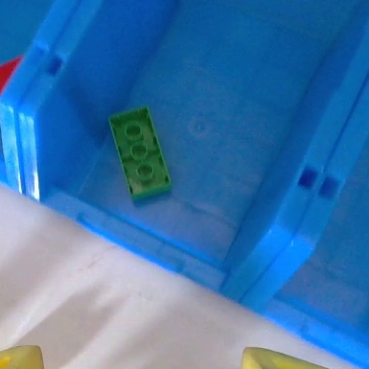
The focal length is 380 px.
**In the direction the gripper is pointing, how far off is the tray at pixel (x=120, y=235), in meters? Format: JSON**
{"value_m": 0.145}

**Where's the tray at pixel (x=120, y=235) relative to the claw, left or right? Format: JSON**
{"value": "left"}

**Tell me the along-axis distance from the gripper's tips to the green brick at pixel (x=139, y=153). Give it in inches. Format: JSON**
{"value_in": 8.2}

